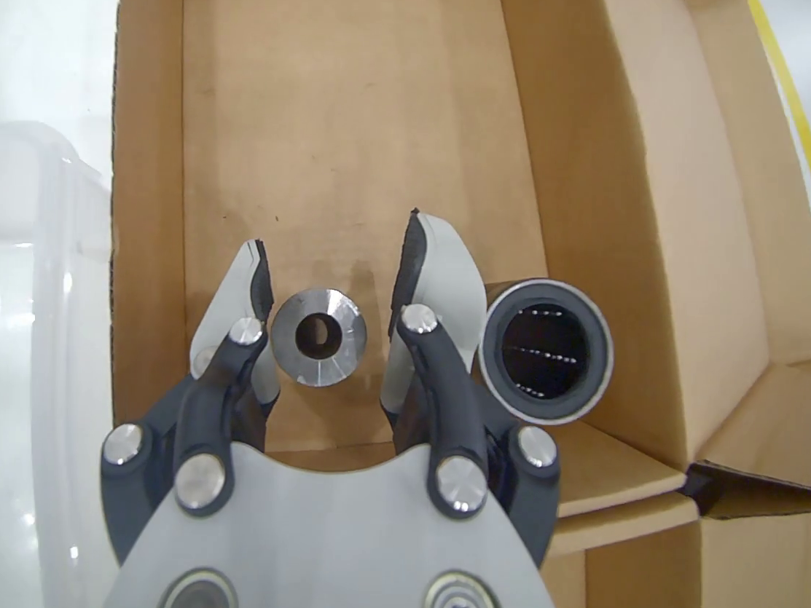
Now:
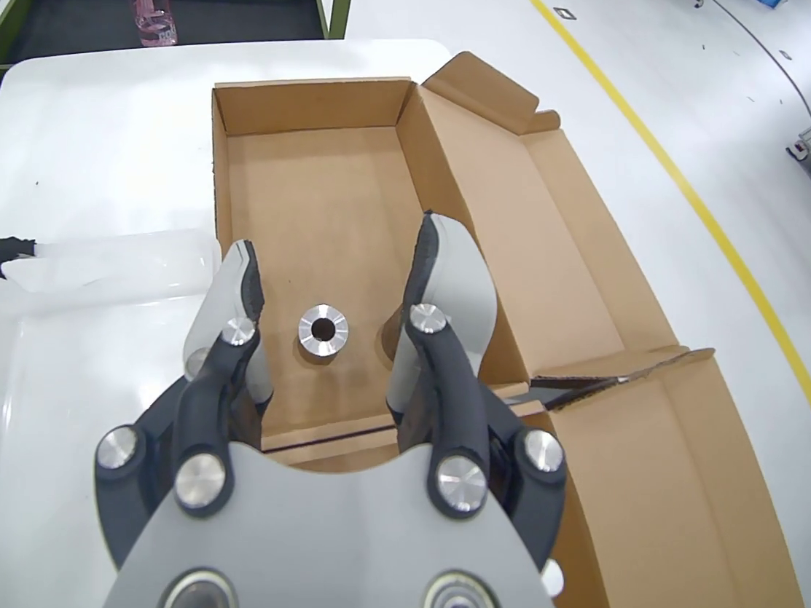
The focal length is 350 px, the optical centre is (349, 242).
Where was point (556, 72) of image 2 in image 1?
out of view
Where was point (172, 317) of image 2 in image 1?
[86, 264]
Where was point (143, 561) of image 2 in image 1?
on the gripper
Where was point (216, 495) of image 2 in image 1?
on the gripper
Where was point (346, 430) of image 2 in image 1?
hidden
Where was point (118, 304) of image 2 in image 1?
[4, 238]
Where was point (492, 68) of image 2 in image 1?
out of view
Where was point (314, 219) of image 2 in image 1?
[329, 108]
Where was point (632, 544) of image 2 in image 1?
out of view
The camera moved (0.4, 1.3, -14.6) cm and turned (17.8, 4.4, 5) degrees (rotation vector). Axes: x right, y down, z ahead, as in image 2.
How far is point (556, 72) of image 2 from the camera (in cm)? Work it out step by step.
Match in image 1: out of view, so can't triangulate
Depth ≈ 163.0 cm
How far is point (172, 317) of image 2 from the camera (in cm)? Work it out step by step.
Match in image 1: (86, 264)
Lens distortion: small
Without the rotation = (86, 264) rotated by (-17.8, -4.4, -5) degrees = (24, 414)
Shift in x = 24 − 172 = -148 px
Pixels from centre = 24 − 349 = -325 px
Depth = (focal length × move right − pixels from centre × move ahead) ÷ shift = (350 × 0.4 − (-325) × (-14.6)) ÷ (-148) = (140 − 4745) ÷ (-148) = -4605 ÷ (-148) = 31.1 cm
